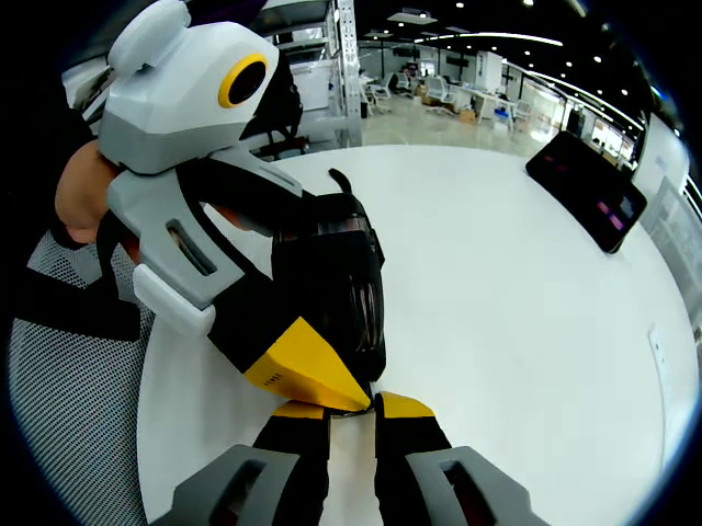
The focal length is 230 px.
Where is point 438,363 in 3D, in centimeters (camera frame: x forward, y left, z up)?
(14.2, -5.6, -5.7)

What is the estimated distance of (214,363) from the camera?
14.8cm

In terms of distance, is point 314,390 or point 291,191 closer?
point 314,390

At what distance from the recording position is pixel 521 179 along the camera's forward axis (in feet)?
0.986

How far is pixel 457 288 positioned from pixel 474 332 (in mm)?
40

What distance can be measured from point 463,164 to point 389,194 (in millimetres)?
173

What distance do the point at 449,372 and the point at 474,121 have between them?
4156mm

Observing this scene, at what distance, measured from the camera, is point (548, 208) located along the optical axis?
0.249 m

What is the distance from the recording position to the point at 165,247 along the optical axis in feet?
0.188

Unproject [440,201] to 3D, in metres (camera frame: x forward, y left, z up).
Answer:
(0.252, -0.102, 0.092)

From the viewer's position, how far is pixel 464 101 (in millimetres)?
2763

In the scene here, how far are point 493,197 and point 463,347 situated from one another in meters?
0.221

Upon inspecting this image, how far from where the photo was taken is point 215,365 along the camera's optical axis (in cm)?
14.7

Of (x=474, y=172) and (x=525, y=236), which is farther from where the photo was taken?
(x=474, y=172)

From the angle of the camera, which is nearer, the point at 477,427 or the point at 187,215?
the point at 187,215

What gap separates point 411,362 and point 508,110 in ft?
15.878

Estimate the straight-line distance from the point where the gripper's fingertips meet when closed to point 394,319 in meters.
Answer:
0.057

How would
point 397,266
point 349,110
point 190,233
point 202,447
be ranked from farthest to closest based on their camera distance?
point 349,110, point 397,266, point 202,447, point 190,233

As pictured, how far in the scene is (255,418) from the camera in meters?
0.124

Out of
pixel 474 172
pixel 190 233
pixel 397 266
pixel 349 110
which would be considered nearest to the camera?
pixel 190 233

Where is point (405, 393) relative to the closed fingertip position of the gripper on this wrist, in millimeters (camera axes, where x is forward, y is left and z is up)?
(6, -28, -11)

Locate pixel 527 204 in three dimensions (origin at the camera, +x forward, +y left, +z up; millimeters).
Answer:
(251, -246, 106)

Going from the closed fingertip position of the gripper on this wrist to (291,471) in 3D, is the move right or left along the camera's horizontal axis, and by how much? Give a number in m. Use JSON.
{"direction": "left", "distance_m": 0.021}

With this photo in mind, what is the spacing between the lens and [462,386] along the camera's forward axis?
0.130 metres

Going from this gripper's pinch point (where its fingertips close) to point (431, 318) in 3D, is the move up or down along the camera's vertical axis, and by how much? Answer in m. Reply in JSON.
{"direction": "up", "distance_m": 0.033}

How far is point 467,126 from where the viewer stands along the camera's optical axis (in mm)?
2665

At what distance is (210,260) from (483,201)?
297 mm
